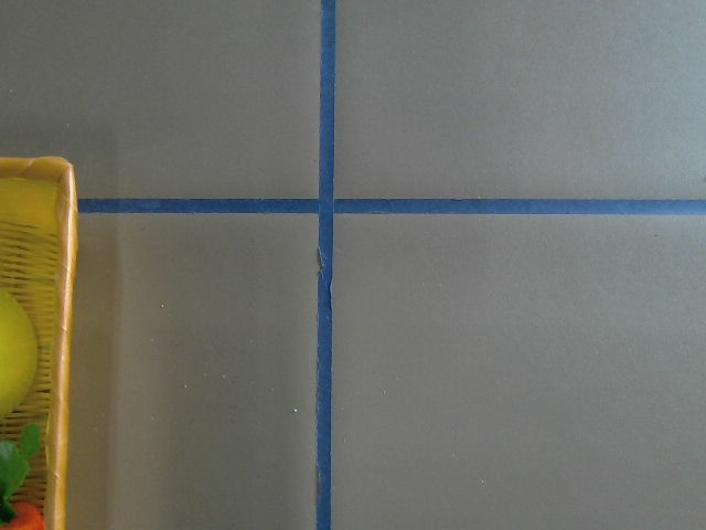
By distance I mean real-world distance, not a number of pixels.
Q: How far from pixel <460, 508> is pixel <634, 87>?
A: Around 31.1 cm.
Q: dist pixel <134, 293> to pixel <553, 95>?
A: Roughly 31.6 cm in a straight line.
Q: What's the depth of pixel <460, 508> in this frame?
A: 35.0 cm from the camera.
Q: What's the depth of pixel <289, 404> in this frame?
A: About 35.1 cm.
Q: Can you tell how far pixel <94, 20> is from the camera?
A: Around 35.2 cm.
